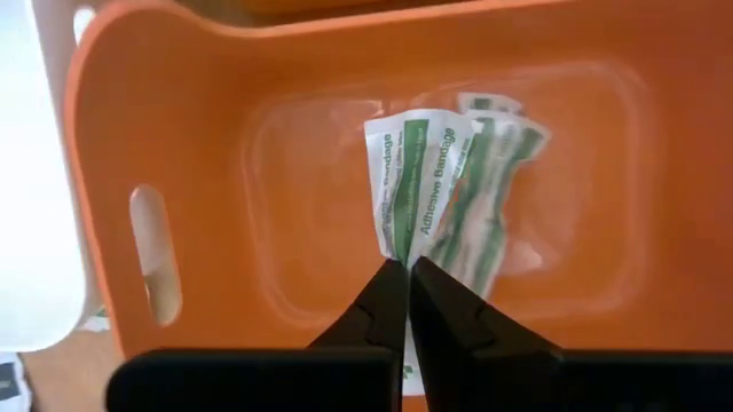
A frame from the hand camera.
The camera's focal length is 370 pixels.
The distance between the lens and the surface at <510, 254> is 16.8 cm.
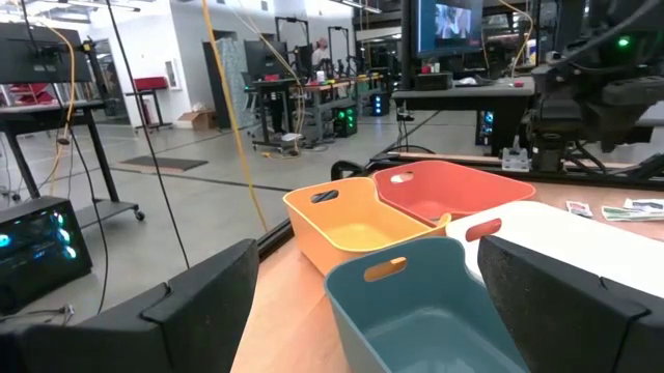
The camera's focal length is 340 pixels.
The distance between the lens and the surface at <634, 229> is 48.3 cm.
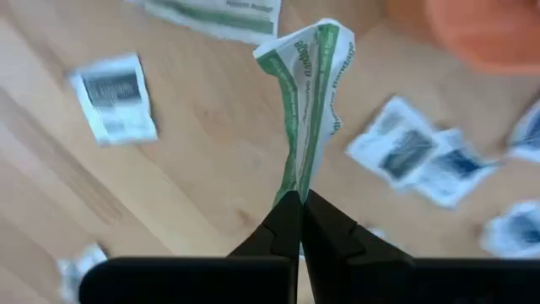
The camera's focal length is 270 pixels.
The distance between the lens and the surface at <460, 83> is 17.1 cm.
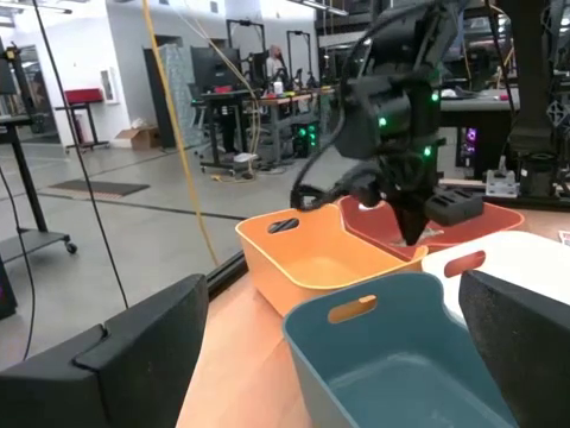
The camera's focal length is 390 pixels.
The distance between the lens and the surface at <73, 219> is 294.7 cm.
